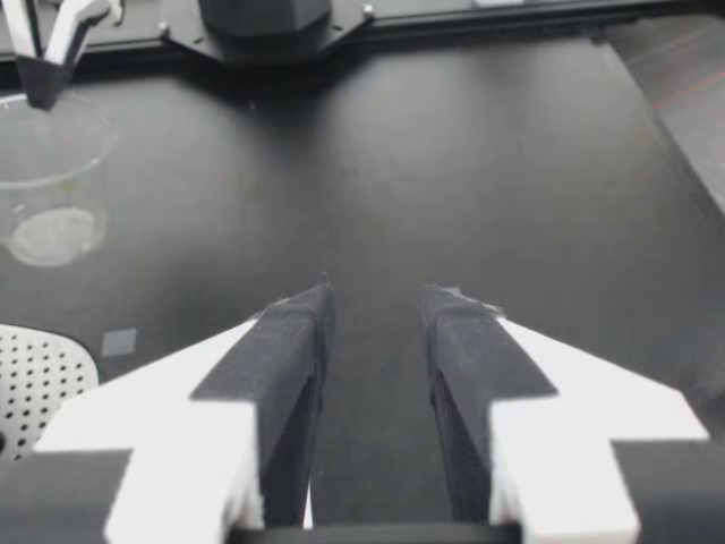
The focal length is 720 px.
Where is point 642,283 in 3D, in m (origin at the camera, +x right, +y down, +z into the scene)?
(0.169, 0.011, 0.475)

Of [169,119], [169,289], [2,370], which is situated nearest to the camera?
[2,370]

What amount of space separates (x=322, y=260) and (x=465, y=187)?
0.124 m

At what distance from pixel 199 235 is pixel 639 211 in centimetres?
31.3

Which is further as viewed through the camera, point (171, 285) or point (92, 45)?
point (92, 45)

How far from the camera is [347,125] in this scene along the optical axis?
0.585m

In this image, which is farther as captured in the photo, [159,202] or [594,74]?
[594,74]

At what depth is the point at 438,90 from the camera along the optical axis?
617 millimetres

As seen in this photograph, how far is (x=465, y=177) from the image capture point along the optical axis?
1.782 ft

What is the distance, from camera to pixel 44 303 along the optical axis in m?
0.469

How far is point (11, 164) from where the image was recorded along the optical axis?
0.459 m

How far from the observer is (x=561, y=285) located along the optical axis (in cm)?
47.5

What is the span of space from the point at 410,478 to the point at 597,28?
492mm

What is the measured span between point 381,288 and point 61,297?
0.685 ft

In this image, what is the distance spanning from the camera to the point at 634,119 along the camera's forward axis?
0.590 metres

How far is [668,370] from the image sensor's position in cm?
43.2

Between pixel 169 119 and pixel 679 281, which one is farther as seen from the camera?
pixel 169 119

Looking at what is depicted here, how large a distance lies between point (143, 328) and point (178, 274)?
46 millimetres

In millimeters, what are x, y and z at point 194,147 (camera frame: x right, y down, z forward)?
(-150, -95, 568)

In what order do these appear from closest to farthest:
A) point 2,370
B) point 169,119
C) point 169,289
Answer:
point 2,370
point 169,289
point 169,119

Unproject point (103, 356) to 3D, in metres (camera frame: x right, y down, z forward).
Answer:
(-0.172, 0.054, 0.440)

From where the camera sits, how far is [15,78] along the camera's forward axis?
633mm

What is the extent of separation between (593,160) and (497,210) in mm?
96
